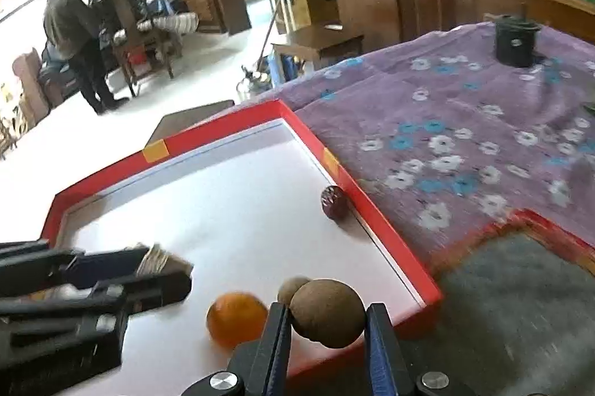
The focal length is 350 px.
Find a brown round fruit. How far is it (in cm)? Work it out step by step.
Location: (326, 313)
Edges: (315, 341), (341, 282)
Size in the image = √((341 - 315)² + (341 - 282)²) = 64 px
Physical size ≈ 2.2 cm
Distance = focal length × physical size / size in the image = 350 × 2.2 / 64 = 12.0 cm
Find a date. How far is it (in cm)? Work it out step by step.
Location: (334, 202)
Edges: (327, 187), (344, 221)
Size in the image = √((344 - 327)² + (221 - 187)²) = 38 px
Physical size ≈ 2.6 cm
Distance = focal length × physical size / size in the image = 350 × 2.6 / 38 = 23.9 cm
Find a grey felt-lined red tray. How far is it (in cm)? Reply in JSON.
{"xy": [573, 254], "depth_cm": 18.2}
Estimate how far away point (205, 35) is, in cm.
346.8
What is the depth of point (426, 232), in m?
0.229
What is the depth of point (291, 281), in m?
0.185
